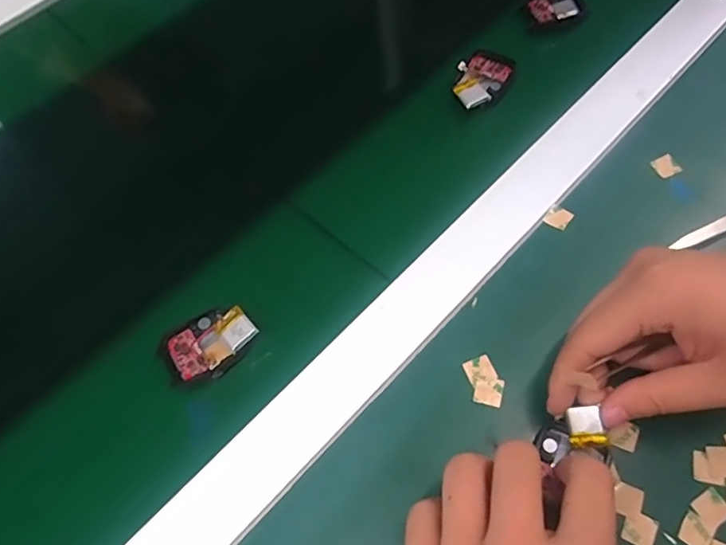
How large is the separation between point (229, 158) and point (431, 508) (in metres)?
0.970

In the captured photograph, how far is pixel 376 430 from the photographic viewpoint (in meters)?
0.487

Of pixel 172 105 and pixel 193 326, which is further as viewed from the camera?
pixel 172 105

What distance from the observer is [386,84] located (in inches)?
39.37

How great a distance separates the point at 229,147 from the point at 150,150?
0.455 feet

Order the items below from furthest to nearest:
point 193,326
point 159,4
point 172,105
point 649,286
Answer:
point 172,105 → point 159,4 → point 193,326 → point 649,286

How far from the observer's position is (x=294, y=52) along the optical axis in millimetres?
996

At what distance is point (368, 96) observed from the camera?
1.023 metres

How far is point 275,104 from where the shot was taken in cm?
105.7

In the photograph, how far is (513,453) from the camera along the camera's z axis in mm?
225

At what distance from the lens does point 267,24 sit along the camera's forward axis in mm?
968

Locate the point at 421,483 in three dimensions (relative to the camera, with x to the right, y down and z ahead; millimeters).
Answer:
(53, 188, 478)

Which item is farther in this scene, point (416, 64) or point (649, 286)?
point (416, 64)

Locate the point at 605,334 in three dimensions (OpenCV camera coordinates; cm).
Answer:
(11.1, 2.8, 23.9)

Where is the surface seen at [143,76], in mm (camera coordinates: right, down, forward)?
(-373, -336, 1012)

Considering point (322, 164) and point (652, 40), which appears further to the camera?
point (322, 164)

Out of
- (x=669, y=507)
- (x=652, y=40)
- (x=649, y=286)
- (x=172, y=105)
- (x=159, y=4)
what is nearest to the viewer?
(x=649, y=286)

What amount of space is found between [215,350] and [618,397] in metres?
0.218

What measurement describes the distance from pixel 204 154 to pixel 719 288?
3.300 ft

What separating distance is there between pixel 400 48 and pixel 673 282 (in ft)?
2.670

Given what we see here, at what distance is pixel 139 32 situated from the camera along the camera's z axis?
0.973 meters

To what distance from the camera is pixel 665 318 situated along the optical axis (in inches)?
8.85

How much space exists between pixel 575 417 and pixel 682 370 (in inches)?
2.19
